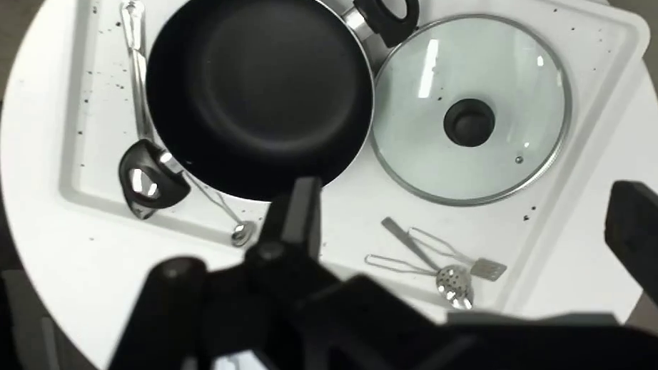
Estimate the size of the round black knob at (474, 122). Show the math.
Real size ≈ 6.1 cm
Edge pixels: (444, 122), (494, 122)
Size in the image = 494 − 444 = 50 px
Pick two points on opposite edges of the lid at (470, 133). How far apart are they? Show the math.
Real size ≈ 25.3 cm
Edge pixels: (466, 205), (479, 15)
Size in the image = √((479 − 466)² + (205 − 15)²) = 190 px
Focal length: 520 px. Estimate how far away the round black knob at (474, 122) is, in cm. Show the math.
Depth = focal length × real size ÷ size in the image = 520 × 6.1 ÷ 50 = 63.4 cm
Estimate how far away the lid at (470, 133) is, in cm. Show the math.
Depth = focal length × real size ÷ size in the image = 520 × 25.3 ÷ 190 = 69.2 cm
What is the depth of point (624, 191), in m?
0.15
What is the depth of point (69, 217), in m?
0.77
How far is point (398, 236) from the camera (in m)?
0.74
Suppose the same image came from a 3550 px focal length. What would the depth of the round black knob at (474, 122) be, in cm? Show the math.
Depth = focal length × real size ÷ size in the image = 3550 × 6.1 ÷ 50 = 433.1 cm
